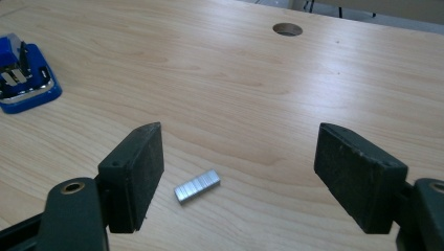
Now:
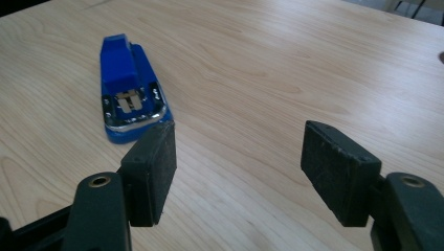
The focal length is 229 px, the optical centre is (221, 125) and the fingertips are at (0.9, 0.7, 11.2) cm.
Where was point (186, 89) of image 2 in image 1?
[76, 71]
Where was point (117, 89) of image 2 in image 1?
out of view
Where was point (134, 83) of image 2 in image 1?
[12, 59]
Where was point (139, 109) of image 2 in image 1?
[24, 82]
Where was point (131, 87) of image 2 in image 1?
[10, 62]
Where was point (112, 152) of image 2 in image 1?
[7, 120]
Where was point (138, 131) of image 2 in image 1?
[29, 101]
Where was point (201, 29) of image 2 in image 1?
[94, 28]
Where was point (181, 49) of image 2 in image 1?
[74, 44]
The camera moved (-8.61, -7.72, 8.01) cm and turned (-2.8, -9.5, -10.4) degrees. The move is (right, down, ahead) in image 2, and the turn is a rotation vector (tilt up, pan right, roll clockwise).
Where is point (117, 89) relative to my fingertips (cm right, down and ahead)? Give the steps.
In image 1: out of view, so can't triangulate
Estimated depth ≈ 16.3 cm
Right of the camera = (x - centre x) · depth / focal length = (117 - 221) · 16.3 / 229 = -7.4 cm
Down from the camera = (y - centre y) · depth / focal length = (89 - 125) · 16.3 / 229 = -2.6 cm
From the fingertips = (right, down, depth) - fingertips = (-7.4, -2.6, 16.3) - (0.9, 0.7, 11.2) = (-8.3, -3.3, 5.1) cm
Between the fingers? no
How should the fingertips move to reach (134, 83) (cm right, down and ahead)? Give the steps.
In image 1: (12, 59)
Lens distortion: small
Without the rotation = (12, 59) rotated by (2.8, 9.5, 10.4) degrees = (84, 25)
Shift in y = 25 - 83 = -58 px
Pixels from centre = 25 - 125 = -100 px
Depth = (focal length · move down - pixels from centre · move ahead) / shift = (229 · (-7.72) - (-100) · 8.01) / (-58) = (-1767.88 - (-801)) / (-58) = -966.88 / (-58) = 16.7 cm
Right of the camera = (x - centre x) · depth / focal length = (134 - 221) · 16.7 / 229 = -6.3 cm
Down from the camera = (y - centre y) · depth / focal length = (83 - 125) · 16.7 / 229 = -3.1 cm
From the fingertips = (right, down, depth) - fingertips = (-6.3, -3.1, 16.7) - (0.9, 0.7, 11.2) = (-7.2, -3.8, 5.5) cm
Between the fingers? no
